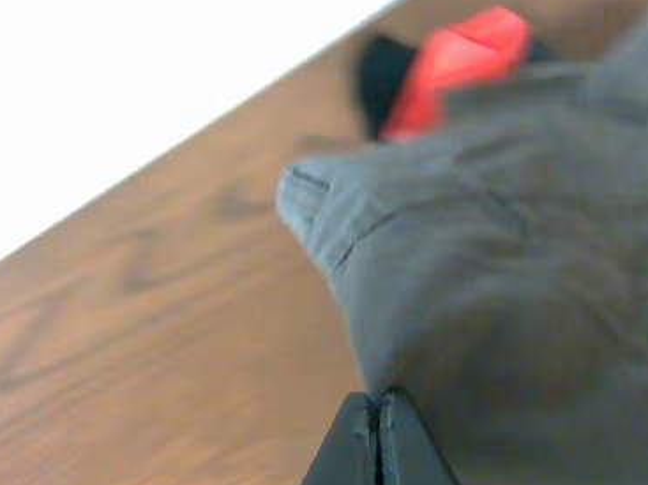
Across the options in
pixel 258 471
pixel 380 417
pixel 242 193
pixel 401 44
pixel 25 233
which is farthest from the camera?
pixel 25 233

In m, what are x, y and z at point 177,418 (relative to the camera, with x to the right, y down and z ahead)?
(-0.097, 0.119, 0.399)

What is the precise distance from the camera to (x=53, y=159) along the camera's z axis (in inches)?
17.23

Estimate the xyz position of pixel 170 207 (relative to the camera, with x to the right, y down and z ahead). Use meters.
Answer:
(-0.117, -0.028, 0.453)

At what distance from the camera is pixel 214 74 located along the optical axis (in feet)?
1.40

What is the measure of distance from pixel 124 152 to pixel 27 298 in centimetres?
14.5

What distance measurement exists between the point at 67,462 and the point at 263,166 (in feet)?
0.83

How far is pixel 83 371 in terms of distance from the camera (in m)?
0.44

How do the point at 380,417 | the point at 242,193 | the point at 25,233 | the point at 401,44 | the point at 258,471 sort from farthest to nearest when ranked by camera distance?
the point at 25,233 > the point at 242,193 > the point at 401,44 > the point at 258,471 > the point at 380,417

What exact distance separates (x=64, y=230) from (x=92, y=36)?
0.18 m

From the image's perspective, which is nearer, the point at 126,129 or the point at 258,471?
the point at 258,471

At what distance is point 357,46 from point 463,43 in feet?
0.35

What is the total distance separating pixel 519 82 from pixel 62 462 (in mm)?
403

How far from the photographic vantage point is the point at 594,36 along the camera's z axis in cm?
35.5

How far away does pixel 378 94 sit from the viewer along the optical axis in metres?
0.38

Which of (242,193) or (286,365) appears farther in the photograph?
(242,193)

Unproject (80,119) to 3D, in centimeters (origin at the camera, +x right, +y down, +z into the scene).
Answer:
(-17.1, -8.8, 41.6)

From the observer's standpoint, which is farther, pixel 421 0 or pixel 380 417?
pixel 421 0

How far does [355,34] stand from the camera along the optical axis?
430 millimetres

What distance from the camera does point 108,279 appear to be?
0.46 m

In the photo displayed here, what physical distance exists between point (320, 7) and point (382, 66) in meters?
0.07

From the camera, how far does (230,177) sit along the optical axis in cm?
43.9

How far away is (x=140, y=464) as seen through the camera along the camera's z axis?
1.313 feet
